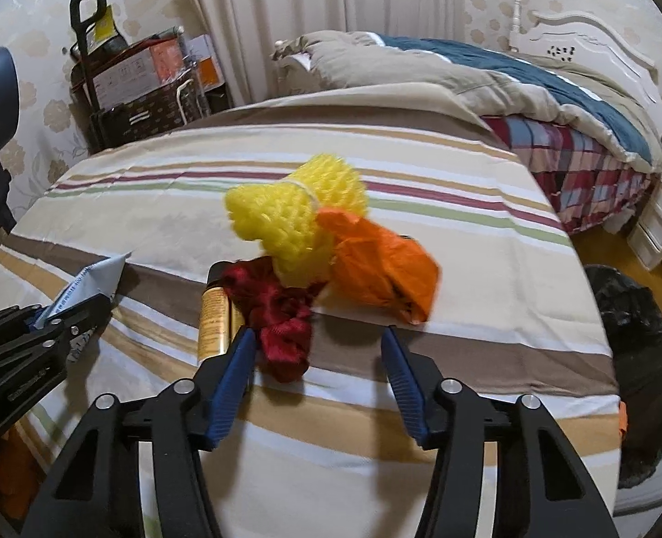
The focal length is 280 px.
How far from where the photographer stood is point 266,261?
137 millimetres

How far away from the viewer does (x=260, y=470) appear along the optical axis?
9.5 cm

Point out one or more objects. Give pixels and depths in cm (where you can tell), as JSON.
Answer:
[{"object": "bed", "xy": [479, 76], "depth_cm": 34.0}, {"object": "red ribbon", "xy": [282, 319], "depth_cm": 11.9}, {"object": "black-lined trash bin", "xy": [635, 333]}, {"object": "bottle", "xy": [213, 319], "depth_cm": 11.9}]

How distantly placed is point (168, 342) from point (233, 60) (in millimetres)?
1916

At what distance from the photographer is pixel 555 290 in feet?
0.460

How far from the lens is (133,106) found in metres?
0.738

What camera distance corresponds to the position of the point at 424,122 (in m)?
0.283

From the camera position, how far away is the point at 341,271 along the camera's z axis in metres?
0.123

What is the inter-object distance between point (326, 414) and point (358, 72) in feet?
1.730

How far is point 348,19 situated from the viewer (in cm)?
130.1

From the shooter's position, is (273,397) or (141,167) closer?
(273,397)

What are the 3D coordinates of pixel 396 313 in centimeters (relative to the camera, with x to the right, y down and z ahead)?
(3.4, 2.3, 14.2)

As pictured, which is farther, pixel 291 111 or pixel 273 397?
pixel 291 111

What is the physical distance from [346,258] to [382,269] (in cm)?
1.6

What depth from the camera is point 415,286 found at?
124 millimetres

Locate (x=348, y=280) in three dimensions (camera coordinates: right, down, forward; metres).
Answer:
(0.008, 0.005, 0.122)

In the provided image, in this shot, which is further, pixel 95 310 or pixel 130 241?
pixel 130 241

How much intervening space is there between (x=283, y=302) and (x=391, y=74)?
1.421 feet
